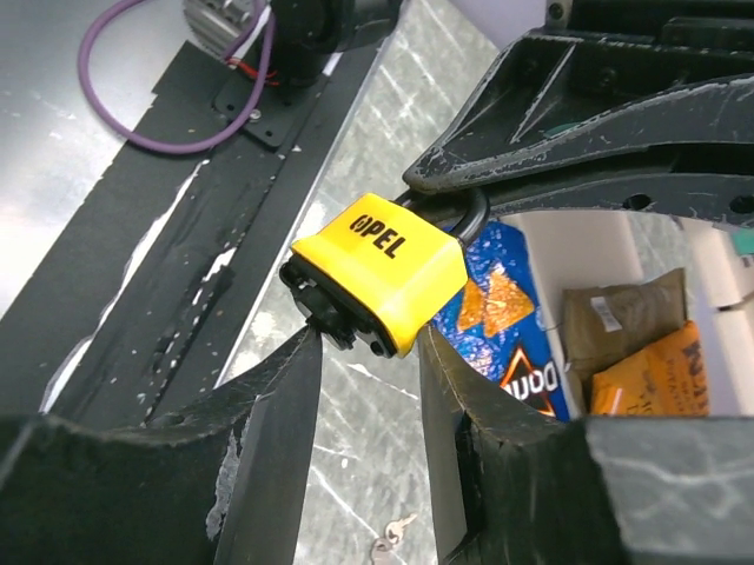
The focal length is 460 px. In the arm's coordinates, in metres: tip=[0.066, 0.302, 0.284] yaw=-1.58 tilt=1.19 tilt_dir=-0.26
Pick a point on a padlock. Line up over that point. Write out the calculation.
Padlock: at (372, 277)
Where the gripper would land: (369, 337)
Error right in the image ≈ -0.011 m
Error up in the image ≈ 0.014 m
Image right, in the arm's axes = (cos(yaw), sin(yaw)) = (cos(-1.58), sin(-1.58)) = (-0.009, -1.000)
Image up, in the arm's axes = (-sin(yaw), cos(yaw)) = (1.000, -0.009)
Move = error right · image right + error up · image up = -0.011 · (-0.009, -1.000) + 0.014 · (1.000, -0.009) = (0.014, 0.011) m
New position = tip + move = (0.066, 0.302) + (0.014, 0.011) = (0.080, 0.313) m
Distance to move = √(0.014² + 0.011²) = 0.018 m
Lined up before the move (within 0.02 m)? 0.018 < 0.02, so yes
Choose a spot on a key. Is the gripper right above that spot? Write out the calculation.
Key: at (396, 529)
Where the gripper would land: (369, 337)
Error right in the image ≈ 0.189 m
Error up in the image ≈ -0.144 m
Image right, in the arm's axes = (cos(yaw), sin(yaw)) = (cos(-1.58), sin(-1.58)) = (-0.009, -1.000)
Image up, in the arm's axes = (-sin(yaw), cos(yaw)) = (1.000, -0.009)
Move = error right · image right + error up · image up = 0.189 · (-0.009, -1.000) + (-0.144) · (1.000, -0.009) = (-0.146, -0.188) m
New position = tip + move = (0.066, 0.302) + (-0.146, -0.188) = (-0.080, 0.114) m
Distance to move = √((-0.146)² + (-0.188)²) = 0.238 m
Lined up (within 0.02 m)? 0.238 ≥ 0.02, so no
